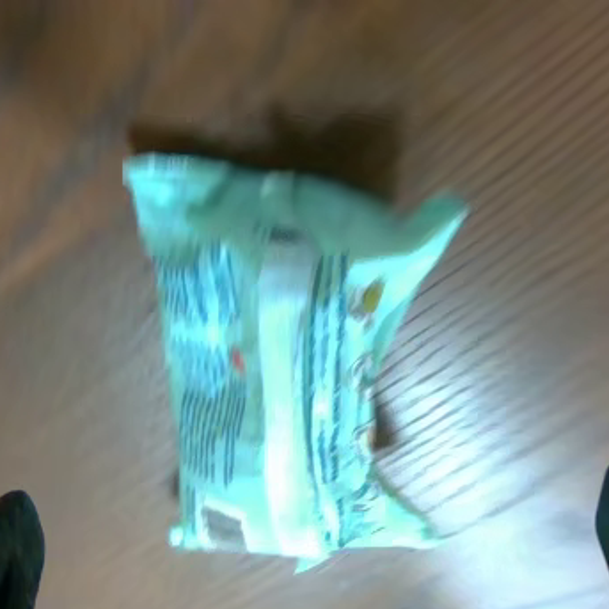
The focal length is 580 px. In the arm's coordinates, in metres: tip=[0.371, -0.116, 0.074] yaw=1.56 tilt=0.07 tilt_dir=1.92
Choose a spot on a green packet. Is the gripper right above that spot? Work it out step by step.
Green packet: at (293, 265)
Where the gripper would land: (290, 391)
Gap right in the image ≈ 0.001 m
Gap up in the image ≈ 0.030 m
Image right, in the arm's axes = (cos(yaw), sin(yaw)) = (cos(1.56), sin(1.56)) = (0.011, 1.000)
Image up, in the arm's axes = (-sin(yaw), cos(yaw)) = (-1.000, 0.011)
Move = gap right * image right + gap up * image up = 0.001 * (0.011, 1.000) + 0.030 * (-1.000, 0.011) = (-0.030, 0.001) m
New position = tip + move = (0.371, -0.116) + (-0.030, 0.001) = (0.341, -0.115) m
Length of the move = sqrt((-0.030)^2 + 0.001^2) = 0.030 m
Lined up (within 0.02 m)? 0.030 >= 0.02, so no
